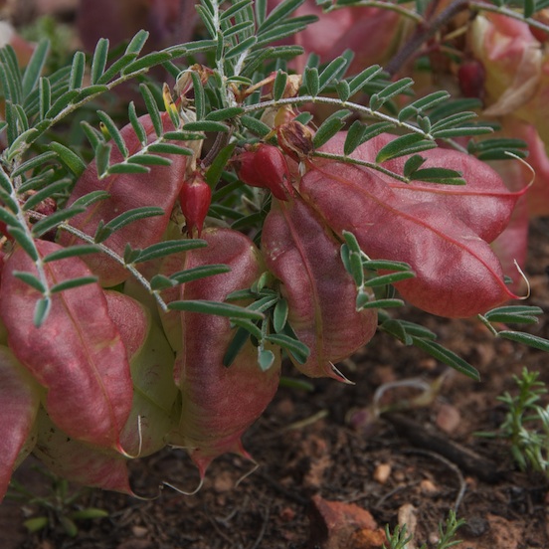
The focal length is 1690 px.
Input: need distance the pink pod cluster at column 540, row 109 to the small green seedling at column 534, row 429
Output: 77 mm
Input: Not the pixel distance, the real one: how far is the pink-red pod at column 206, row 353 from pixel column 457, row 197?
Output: 58 mm
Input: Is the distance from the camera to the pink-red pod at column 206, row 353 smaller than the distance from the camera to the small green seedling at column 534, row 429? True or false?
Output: True
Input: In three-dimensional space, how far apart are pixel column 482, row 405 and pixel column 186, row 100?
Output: 126 mm
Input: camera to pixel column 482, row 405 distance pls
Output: 414 mm
